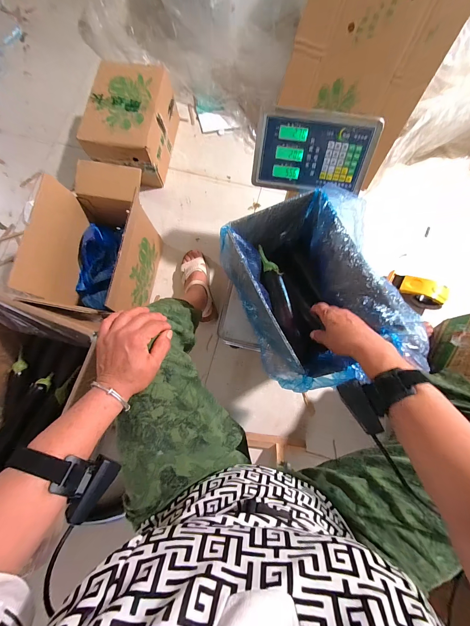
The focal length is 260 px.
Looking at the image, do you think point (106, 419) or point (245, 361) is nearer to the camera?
point (106, 419)

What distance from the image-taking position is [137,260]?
77.3cm

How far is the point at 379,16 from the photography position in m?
0.690

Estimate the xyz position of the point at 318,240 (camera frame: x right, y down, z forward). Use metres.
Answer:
(0.157, -0.137, 0.497)

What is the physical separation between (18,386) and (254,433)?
2.424ft

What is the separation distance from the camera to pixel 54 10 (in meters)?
1.241

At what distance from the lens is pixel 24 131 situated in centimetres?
115.6

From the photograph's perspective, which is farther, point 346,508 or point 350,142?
point 350,142

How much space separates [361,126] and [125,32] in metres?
1.318

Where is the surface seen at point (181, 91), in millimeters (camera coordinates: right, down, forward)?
(-211, -877, 1043)

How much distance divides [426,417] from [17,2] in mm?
2322

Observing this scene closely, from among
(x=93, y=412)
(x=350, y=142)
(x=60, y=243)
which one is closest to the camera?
(x=93, y=412)

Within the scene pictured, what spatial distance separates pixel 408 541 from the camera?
14.01 inches

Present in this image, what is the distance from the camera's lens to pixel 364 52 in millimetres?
741

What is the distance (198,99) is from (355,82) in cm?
59.2

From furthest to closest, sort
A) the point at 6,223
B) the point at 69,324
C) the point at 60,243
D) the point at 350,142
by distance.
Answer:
the point at 6,223 → the point at 60,243 → the point at 69,324 → the point at 350,142

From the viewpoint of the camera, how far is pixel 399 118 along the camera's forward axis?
788 millimetres

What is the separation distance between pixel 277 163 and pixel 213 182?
0.470 meters

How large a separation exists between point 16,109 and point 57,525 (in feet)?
5.336

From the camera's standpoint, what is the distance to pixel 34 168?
3.676 feet

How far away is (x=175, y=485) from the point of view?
37.8 cm

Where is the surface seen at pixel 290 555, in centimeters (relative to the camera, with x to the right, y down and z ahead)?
(4.1, 18.0, 19.6)

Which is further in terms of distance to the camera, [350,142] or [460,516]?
[350,142]
